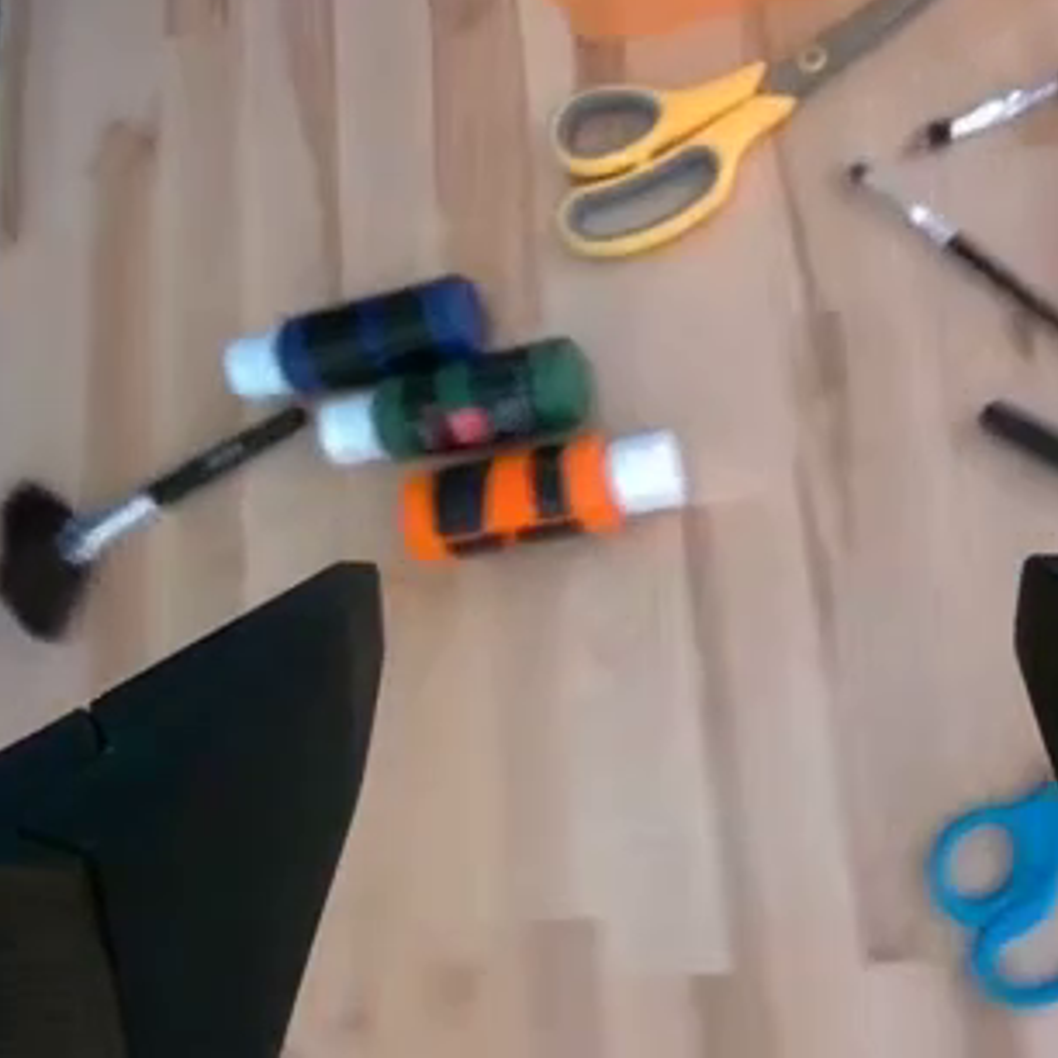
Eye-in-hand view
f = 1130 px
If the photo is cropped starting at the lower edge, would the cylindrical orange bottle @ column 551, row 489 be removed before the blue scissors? no
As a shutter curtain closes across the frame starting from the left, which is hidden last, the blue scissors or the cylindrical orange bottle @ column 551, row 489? the blue scissors
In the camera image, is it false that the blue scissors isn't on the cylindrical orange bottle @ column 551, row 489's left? no
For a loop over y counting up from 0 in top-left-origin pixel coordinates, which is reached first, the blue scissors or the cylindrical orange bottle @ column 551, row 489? the cylindrical orange bottle
